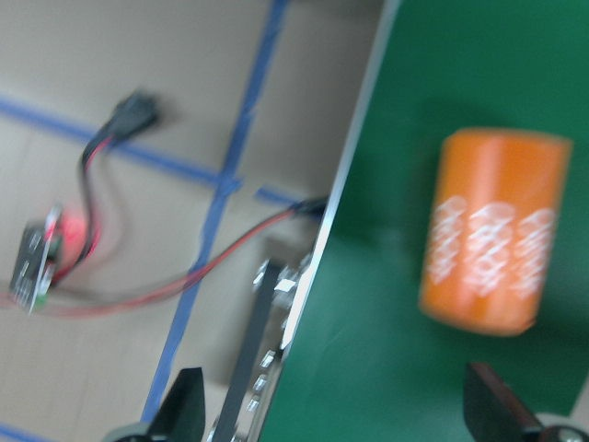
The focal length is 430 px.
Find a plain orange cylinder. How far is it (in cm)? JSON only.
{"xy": [502, 177], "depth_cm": 18.4}
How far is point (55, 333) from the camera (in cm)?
30.6
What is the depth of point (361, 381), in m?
0.214
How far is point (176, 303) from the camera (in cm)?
29.9
